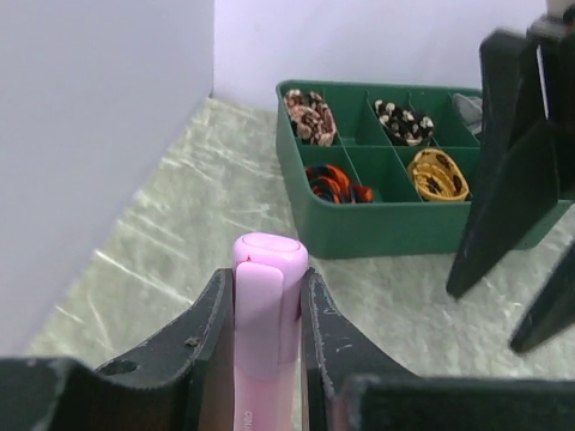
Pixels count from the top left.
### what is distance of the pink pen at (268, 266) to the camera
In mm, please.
126 mm

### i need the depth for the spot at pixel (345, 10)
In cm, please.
61.5 cm

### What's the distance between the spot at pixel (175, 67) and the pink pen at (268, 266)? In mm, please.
496 mm

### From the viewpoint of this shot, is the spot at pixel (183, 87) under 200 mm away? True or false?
false

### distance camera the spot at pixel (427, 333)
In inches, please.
17.1 in

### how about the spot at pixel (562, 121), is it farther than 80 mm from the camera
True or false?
true

